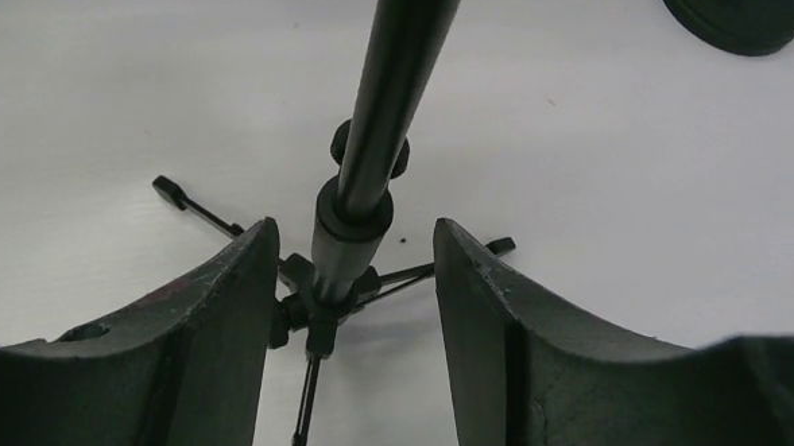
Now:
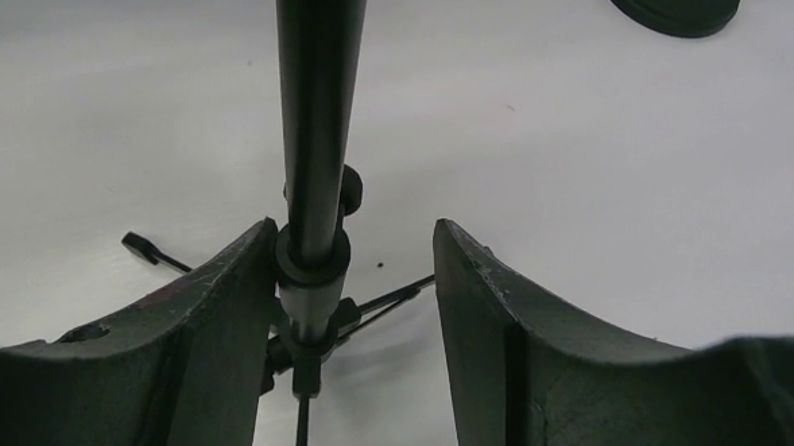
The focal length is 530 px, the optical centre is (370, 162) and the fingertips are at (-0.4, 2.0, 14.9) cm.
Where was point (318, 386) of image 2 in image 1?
[331, 347]
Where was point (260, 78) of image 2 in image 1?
[306, 44]
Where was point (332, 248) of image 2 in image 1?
[376, 207]
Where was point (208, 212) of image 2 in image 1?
[239, 166]
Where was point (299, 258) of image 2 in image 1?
[344, 212]
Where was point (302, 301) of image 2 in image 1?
[335, 256]
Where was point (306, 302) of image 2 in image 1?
[339, 258]
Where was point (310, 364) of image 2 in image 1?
[326, 325]
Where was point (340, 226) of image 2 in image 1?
[387, 187]
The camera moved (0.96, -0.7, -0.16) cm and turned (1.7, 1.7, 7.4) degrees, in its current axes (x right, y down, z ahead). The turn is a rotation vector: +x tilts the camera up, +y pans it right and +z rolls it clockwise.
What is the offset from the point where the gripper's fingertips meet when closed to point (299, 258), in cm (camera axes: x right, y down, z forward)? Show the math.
In image 1: (344, 212)
Lens distortion: small
Corrected for the turn = (344, 212) rotated by (-1.7, -1.7, -7.4) degrees = (336, 232)
Parallax in x = 336 - 299 = 37 px
Pixels from centre = 336 - 370 = -34 px
Depth = (focal length · move right - pixels from centre · move ahead) / parallax = (530 · 0.96 - (-34) · (-0.16)) / 37 = (508.8 - 5.44) / 37 = 503.36 / 37 = 13.6 cm
Right of the camera = (x - centre x) · depth / focal length = (299 - 370) · 13.6 / 530 = -1.8 cm
Down from the camera = (y - centre y) · depth / focal length = (258 - 162) · 13.6 / 530 = 2.5 cm
Offset = (right, down, depth) - fingertips = (-1.8, 2.5, 13.6) - (-0.4, 2.0, 14.9) = (-1.4, 0.5, -1.3) cm
If I closed now, would that point be between the fingertips? yes
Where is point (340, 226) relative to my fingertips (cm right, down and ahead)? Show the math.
In image 1: (387, 187)
Lens distortion: small
Corrected for the turn = (387, 187) rotated by (-1.7, -1.7, -7.4) degrees = (375, 201)
Parallax in x = 375 - 340 = 35 px
Pixels from centre = 375 - 370 = 5 px
Depth = (focal length · move right - pixels from centre · move ahead) / parallax = (530 · 0.96 - 5 · (-0.16)) / 35 = (508.8 - (-0.8)) / 35 = 509.6 / 35 = 14.6 cm
Right of the camera = (x - centre x) · depth / focal length = (340 - 370) · 14.6 / 530 = -0.8 cm
Down from the camera = (y - centre y) · depth / focal length = (226 - 162) · 14.6 / 530 = 1.8 cm
Offset = (right, down, depth) - fingertips = (-0.8, 1.8, 14.6) - (-0.4, 2.0, 14.9) = (-0.4, -0.2, -0.3) cm
If I closed now, would that point be between the fingertips? yes
